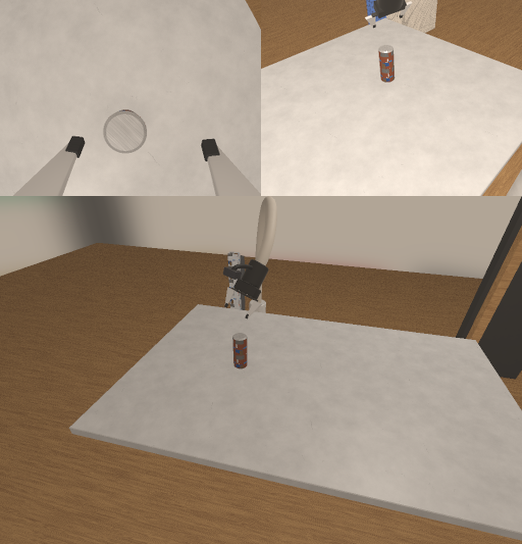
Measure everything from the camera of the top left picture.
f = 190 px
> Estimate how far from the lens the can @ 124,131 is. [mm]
It's 221 millimetres away.
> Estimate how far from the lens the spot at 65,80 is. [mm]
It's 357 millimetres away.
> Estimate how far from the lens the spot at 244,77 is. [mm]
It's 363 millimetres away.
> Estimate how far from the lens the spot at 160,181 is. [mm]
It's 349 millimetres away.
